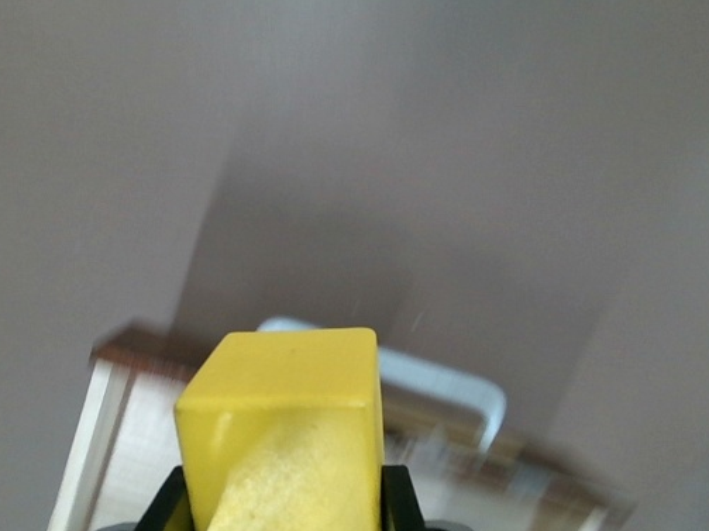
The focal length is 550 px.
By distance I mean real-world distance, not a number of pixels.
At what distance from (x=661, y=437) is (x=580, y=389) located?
9.6 centimetres

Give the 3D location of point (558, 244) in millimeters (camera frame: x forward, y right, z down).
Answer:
(470, 172, -17)

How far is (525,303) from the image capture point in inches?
18.81

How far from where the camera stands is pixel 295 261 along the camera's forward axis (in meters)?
0.455

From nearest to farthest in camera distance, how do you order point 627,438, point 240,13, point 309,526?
point 309,526, point 240,13, point 627,438

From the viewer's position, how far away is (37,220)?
0.430m

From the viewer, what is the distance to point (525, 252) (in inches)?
18.46

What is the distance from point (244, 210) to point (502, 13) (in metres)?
0.251

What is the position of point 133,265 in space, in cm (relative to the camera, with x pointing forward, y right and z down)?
(44.3, -18.3, 0.0)

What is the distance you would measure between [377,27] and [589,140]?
193 mm

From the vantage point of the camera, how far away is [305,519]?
133 mm

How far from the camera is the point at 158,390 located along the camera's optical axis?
1.135 feet

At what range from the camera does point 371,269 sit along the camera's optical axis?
18.18 inches

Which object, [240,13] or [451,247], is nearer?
[240,13]

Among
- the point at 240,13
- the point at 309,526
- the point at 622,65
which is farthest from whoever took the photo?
the point at 622,65

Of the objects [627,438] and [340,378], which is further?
[627,438]

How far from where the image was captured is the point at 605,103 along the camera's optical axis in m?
0.450

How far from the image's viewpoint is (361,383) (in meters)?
0.133

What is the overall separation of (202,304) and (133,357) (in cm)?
16.6

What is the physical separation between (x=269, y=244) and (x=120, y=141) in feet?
0.468

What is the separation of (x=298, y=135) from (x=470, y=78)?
142 millimetres

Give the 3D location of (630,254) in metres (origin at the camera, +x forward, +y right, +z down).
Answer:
(0.476, 0.235, -0.009)
